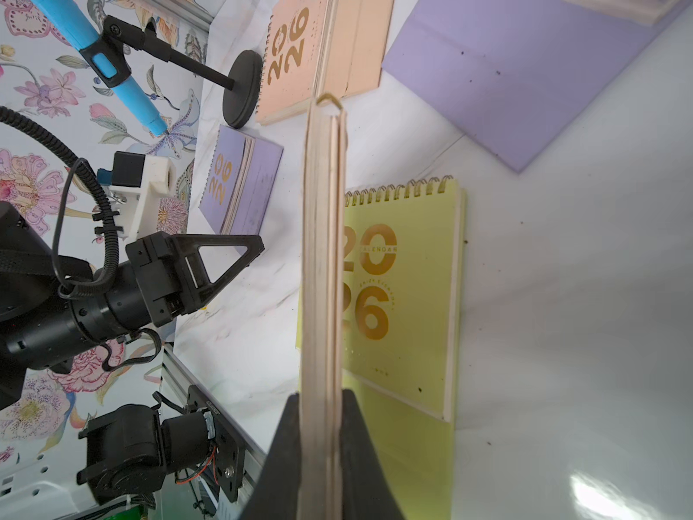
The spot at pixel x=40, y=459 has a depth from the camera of 30 cm.
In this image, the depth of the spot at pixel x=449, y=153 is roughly 21 cm.
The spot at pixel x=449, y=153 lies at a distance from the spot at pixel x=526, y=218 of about 7 cm.
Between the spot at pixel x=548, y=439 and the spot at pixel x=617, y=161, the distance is 13 cm.
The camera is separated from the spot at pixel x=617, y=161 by 15 cm.
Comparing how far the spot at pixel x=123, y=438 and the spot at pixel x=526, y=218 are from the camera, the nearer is the spot at pixel x=526, y=218.
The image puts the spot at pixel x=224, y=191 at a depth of 44 cm.
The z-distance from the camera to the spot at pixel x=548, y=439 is 16 cm.
